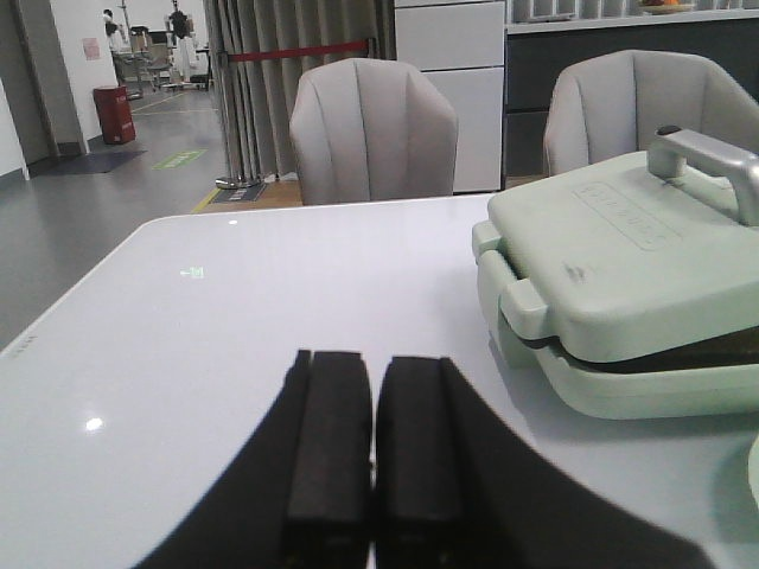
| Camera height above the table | 257 millimetres |
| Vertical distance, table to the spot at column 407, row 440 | 198 millimetres |
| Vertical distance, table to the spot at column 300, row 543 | 198 millimetres |
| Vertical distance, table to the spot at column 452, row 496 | 197 millimetres |
